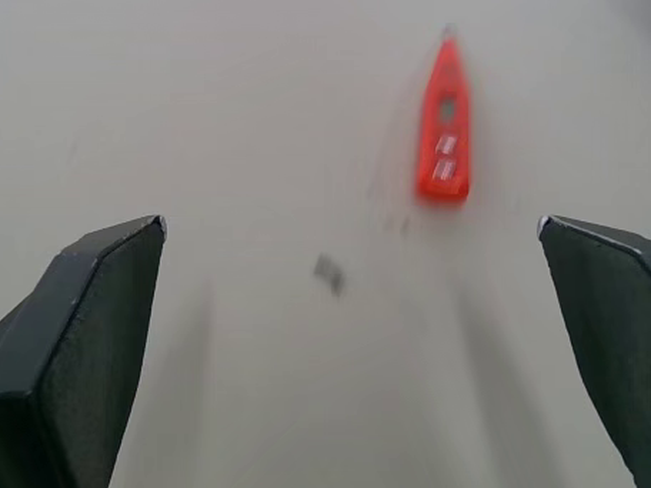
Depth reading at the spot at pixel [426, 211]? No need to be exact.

Around 188 mm.

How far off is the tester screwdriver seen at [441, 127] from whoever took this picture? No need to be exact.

Roughly 201 mm.

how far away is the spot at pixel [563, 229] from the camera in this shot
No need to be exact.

97 mm.

